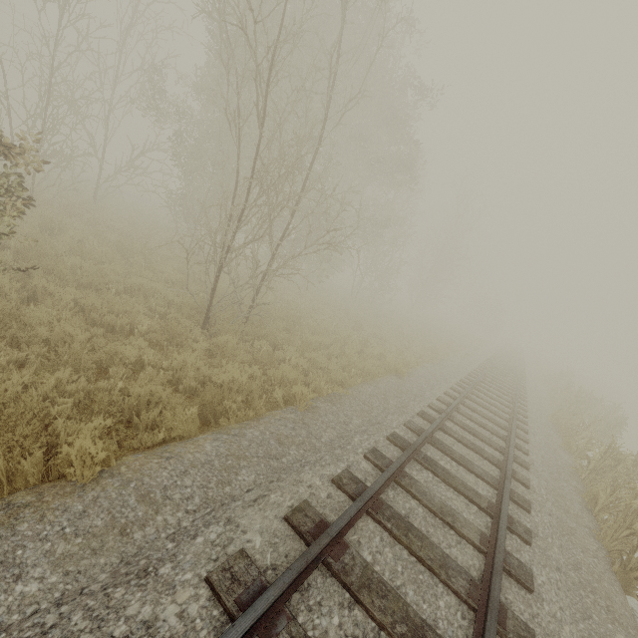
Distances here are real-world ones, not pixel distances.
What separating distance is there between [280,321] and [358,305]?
444 inches

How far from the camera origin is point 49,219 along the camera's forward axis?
10.9 m

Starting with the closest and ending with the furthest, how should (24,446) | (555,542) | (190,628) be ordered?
1. (190,628)
2. (24,446)
3. (555,542)

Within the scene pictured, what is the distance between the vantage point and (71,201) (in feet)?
50.0

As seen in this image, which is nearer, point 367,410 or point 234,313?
point 367,410

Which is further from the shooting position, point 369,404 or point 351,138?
point 351,138

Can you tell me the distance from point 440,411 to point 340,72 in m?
17.4

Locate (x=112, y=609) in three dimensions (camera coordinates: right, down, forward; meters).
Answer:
(-1.42, 1.99, 2.19)

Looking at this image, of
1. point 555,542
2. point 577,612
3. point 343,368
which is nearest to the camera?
point 577,612

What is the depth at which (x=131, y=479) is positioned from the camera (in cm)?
331

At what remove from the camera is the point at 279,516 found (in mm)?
3404

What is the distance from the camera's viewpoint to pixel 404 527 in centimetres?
391

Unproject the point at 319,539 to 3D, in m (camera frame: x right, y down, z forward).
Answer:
(0.00, 2.12, 3.06)

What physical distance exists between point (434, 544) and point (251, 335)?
6652mm

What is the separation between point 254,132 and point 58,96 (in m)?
8.48

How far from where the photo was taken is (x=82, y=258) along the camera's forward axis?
9305 mm

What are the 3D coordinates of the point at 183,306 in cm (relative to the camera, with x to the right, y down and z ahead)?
(-348, -32, 821)

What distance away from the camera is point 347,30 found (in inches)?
632

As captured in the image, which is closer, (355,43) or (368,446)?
(368,446)

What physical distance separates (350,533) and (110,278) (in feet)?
27.8

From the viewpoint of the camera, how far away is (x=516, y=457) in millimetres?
7473
